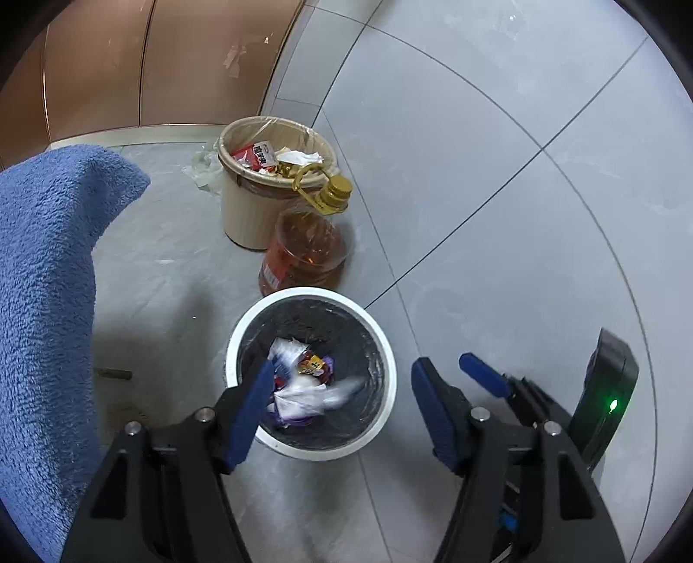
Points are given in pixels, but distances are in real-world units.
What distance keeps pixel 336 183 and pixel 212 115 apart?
70.4cm

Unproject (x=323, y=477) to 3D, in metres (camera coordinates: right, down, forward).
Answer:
(-0.044, 0.422, 0.494)

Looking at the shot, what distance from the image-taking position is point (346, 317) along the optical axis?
427mm

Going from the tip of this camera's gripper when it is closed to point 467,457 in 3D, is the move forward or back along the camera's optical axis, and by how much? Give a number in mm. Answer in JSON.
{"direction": "back", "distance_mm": 70}

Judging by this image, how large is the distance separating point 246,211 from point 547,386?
2.027ft

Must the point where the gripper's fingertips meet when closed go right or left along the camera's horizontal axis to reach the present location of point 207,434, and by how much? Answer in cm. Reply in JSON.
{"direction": "left", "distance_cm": 4.3}

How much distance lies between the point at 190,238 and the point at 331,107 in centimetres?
52.5

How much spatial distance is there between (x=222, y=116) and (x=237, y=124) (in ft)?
1.235

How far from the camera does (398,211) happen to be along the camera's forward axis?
0.414 metres

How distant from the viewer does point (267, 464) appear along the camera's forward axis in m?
0.463

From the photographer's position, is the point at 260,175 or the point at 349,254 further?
the point at 349,254

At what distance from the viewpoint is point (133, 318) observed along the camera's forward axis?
476 mm

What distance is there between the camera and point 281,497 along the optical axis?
43.5 cm

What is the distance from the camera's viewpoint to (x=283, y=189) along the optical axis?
0.479 meters

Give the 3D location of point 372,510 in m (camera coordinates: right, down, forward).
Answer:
(0.072, 0.538, 0.486)

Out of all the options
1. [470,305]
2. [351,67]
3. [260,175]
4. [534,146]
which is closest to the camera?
[534,146]

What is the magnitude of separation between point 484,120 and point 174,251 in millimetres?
716

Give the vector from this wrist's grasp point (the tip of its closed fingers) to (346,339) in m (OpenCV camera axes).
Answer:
(0.006, 0.049, 0.329)

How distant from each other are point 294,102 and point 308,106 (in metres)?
0.046

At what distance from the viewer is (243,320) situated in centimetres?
33.2

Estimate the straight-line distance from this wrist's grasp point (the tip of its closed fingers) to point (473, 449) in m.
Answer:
0.080

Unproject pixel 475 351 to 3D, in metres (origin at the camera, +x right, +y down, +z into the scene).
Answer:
(0.166, 0.075, 0.298)

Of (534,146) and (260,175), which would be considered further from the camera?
(260,175)

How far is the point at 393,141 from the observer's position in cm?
40.4

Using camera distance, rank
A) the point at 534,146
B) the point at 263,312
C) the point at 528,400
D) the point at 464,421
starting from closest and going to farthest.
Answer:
1. the point at 464,421
2. the point at 528,400
3. the point at 534,146
4. the point at 263,312

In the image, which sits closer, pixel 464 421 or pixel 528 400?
pixel 464 421

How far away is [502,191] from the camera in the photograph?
0.247 m
